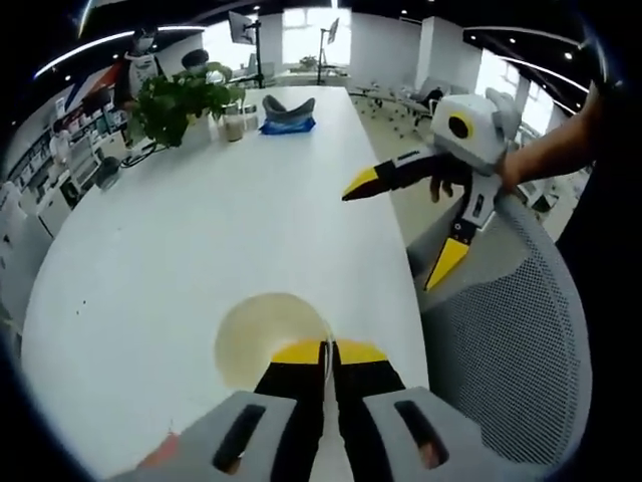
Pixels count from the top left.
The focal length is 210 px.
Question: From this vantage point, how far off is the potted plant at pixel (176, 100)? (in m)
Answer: 0.367 meters

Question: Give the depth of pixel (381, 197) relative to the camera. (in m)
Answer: 0.400 meters

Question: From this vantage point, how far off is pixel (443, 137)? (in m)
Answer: 0.169 meters

